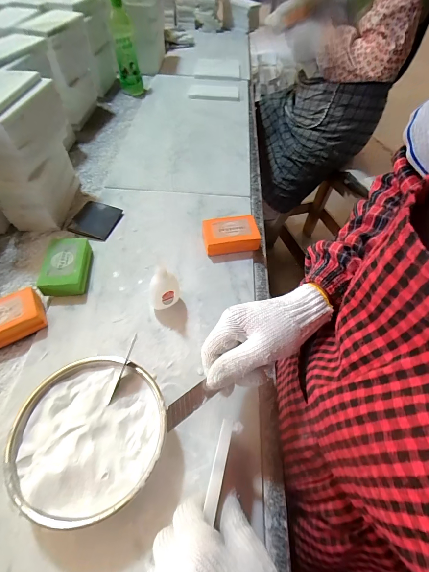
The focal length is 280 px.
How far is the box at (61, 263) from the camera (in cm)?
45.3
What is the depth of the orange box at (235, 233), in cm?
50.6
